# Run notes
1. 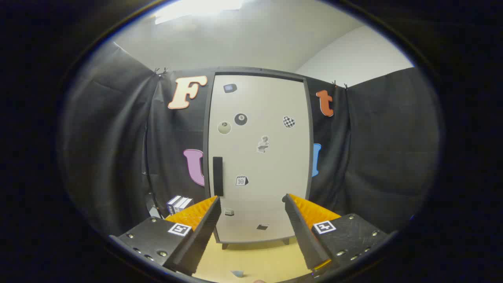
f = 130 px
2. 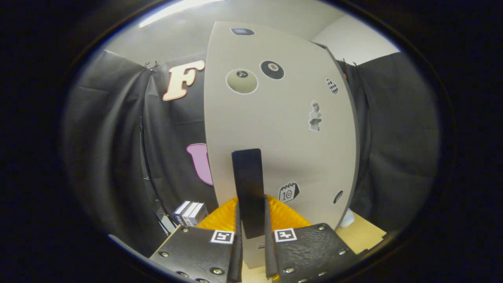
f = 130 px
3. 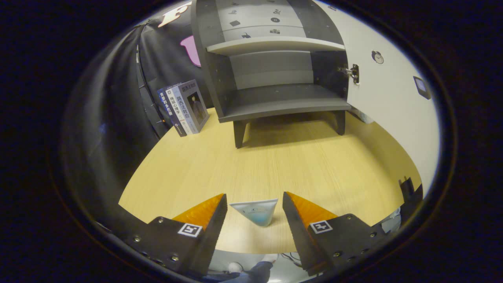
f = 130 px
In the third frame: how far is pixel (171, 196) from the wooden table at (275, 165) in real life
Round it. 31 centimetres
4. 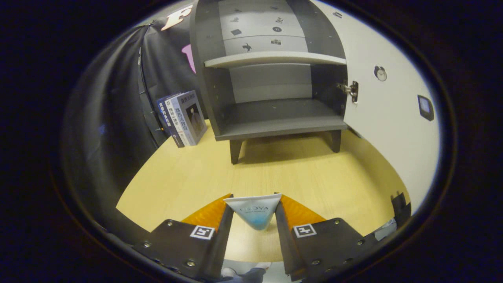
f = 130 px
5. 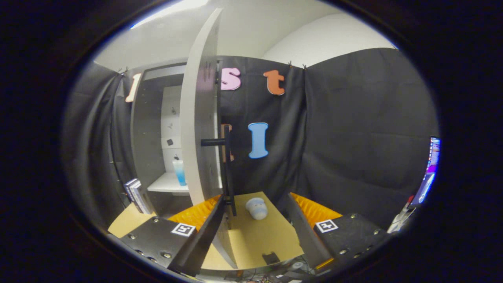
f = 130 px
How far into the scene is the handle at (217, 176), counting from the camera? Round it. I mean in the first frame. 38 centimetres
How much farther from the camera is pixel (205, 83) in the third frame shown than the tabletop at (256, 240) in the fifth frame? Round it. 14 centimetres
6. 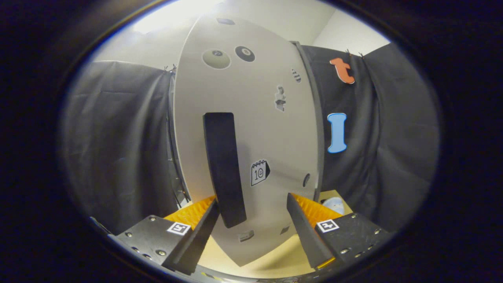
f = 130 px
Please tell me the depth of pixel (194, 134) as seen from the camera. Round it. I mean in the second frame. 67 centimetres
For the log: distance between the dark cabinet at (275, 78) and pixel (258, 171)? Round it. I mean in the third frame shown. 44 centimetres
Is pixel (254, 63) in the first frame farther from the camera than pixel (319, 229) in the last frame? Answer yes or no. yes
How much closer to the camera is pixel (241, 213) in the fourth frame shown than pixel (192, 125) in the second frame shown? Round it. 55 centimetres
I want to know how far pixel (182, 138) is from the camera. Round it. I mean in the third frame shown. 53 centimetres
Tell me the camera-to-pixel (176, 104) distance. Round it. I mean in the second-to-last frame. 64 centimetres
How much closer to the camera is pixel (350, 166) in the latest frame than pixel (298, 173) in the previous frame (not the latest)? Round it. 41 centimetres
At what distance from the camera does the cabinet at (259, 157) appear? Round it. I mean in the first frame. 41 centimetres
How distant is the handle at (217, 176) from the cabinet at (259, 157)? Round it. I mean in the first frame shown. 15 centimetres
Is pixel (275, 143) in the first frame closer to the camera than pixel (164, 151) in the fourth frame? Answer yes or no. yes
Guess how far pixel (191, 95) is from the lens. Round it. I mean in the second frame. 65 centimetres
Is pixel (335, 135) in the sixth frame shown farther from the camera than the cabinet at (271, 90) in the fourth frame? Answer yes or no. yes
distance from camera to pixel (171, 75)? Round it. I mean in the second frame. 61 centimetres
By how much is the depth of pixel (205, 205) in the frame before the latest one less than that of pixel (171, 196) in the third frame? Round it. 17 centimetres
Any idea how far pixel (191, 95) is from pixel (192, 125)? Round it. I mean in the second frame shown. 22 centimetres
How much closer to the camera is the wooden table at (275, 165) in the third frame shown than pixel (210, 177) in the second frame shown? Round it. 37 centimetres
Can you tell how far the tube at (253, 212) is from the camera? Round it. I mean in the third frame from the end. 12 centimetres
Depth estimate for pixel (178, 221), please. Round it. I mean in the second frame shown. 41 centimetres
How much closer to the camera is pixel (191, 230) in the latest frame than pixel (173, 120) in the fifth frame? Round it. 58 centimetres
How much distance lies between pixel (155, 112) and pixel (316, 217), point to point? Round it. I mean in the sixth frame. 115 centimetres
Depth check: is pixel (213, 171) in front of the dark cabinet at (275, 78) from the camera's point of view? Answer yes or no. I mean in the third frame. yes
